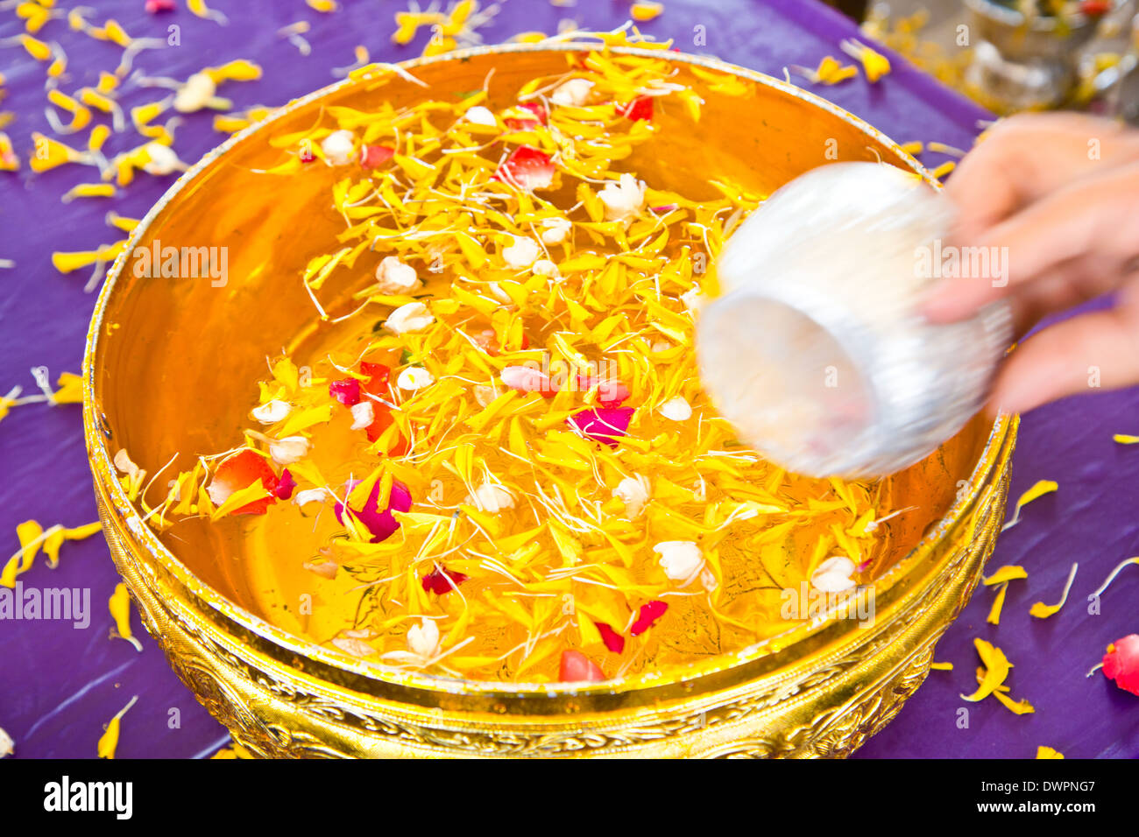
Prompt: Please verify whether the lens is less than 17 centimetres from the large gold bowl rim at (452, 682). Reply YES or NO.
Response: NO

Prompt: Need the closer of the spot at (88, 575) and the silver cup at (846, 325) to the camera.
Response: I'd say the silver cup at (846, 325).

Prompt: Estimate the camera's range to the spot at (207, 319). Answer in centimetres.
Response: It's 52.6 centimetres away.

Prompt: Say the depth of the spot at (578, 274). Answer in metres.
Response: 0.558 metres from the camera.

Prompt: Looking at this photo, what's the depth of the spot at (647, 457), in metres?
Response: Roughly 0.488 metres from the viewpoint.

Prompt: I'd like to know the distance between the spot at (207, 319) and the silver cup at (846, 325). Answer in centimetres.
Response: Best guess: 26.3 centimetres.

